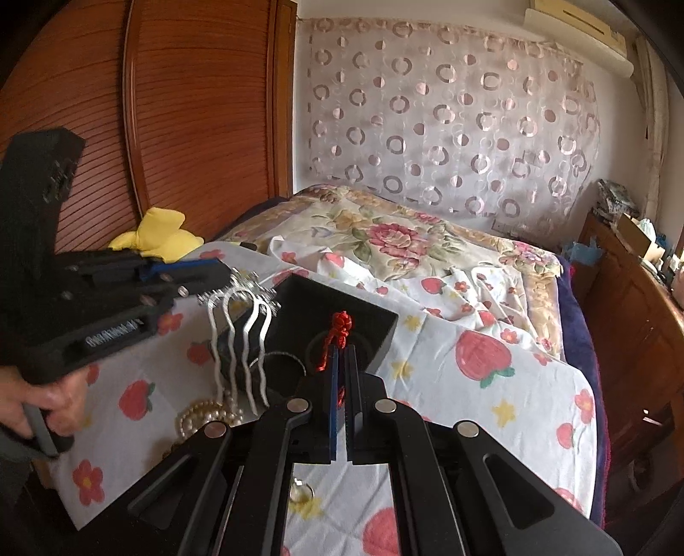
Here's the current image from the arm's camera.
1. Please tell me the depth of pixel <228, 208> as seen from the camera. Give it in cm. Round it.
106
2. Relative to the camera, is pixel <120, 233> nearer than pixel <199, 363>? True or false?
False
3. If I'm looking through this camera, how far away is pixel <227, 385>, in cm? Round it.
24
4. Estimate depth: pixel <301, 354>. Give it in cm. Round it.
27
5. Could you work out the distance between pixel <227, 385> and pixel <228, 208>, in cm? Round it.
101
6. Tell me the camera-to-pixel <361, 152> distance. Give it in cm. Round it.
188
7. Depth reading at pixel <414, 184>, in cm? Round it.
186
